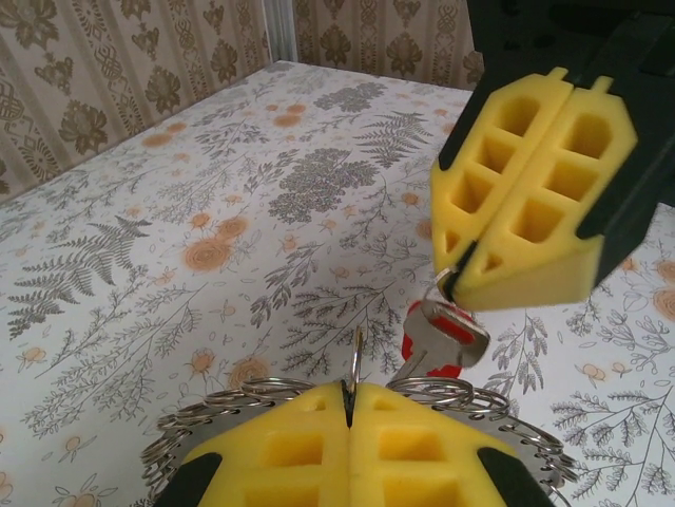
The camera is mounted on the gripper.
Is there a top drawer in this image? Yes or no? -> No
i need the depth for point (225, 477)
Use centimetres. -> 5.8
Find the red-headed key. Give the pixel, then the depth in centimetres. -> (449, 330), 12.0 centimeters
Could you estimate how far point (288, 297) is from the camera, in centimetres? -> 34.4
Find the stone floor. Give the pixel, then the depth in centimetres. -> No stone floor visible
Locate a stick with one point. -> Not in the image
